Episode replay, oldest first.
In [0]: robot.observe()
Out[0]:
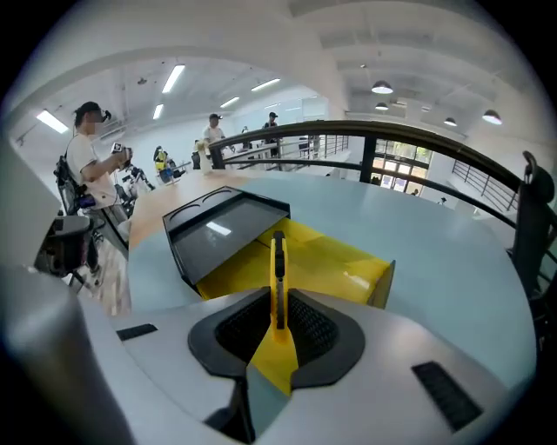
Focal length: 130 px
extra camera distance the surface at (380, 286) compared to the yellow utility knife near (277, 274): 3 cm
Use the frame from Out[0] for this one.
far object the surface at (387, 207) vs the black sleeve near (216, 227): the surface at (387, 207)
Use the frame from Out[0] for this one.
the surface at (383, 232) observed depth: 26 cm
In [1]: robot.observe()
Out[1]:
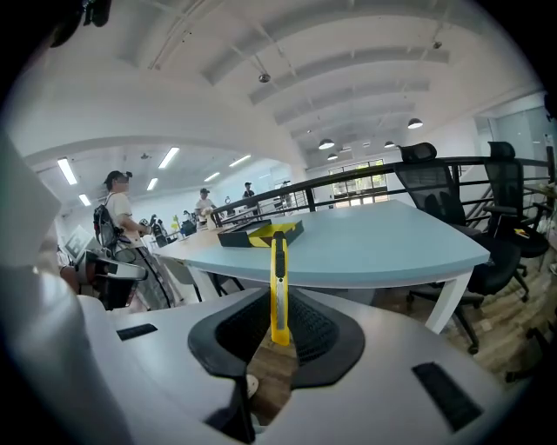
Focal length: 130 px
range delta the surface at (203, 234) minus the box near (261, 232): 65 cm
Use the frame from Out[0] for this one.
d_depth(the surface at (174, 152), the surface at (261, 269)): 371 cm
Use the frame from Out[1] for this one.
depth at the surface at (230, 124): 230 cm
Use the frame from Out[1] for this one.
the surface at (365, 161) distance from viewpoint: 542 cm
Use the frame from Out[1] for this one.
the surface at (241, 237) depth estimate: 60 cm
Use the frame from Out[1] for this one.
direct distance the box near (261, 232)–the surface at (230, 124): 282 cm
